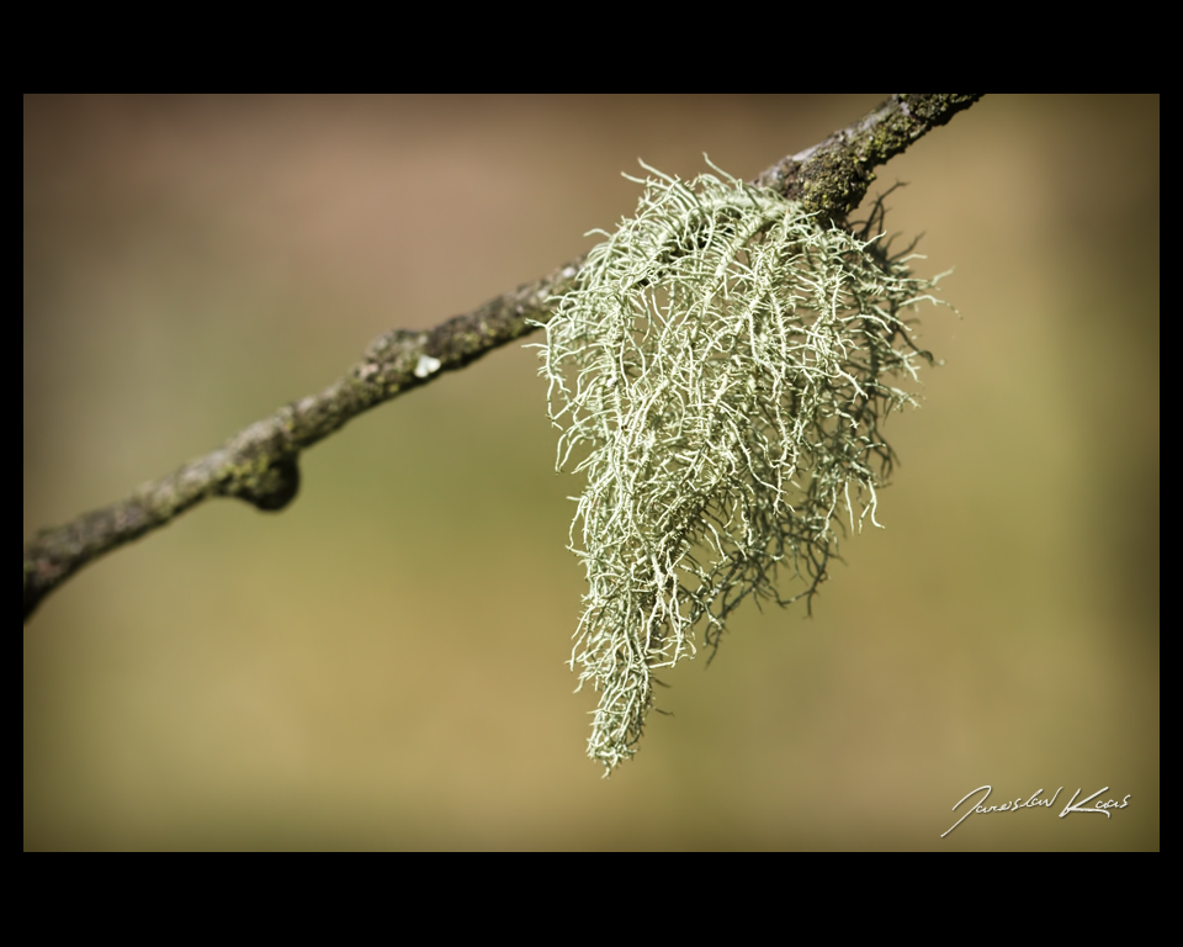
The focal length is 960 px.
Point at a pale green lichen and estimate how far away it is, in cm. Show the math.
Position in the image: (719, 417)
Endpoints: (610, 767), (783, 200)
Apparent size = √((783 - 610)² + (767 - 200)²) = 593 px
True size ≈ 6.0 cm
Distance from the camera = focal length · true size / apparent size = 960 · 6.0 / 593 = 9.7 cm
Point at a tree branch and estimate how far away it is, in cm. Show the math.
Position in the image: (439, 354)
Endpoints: (25, 569), (971, 95)
Apparent size = √((971 - 25)² + (569 - 95)²) = 1058 px
True size ≈ 12.7 cm
Distance from the camera = focal length · true size / apparent size = 960 · 12.7 / 1058 = 11.5 cm
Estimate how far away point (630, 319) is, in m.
0.10
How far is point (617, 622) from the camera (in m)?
0.10
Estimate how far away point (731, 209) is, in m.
0.10
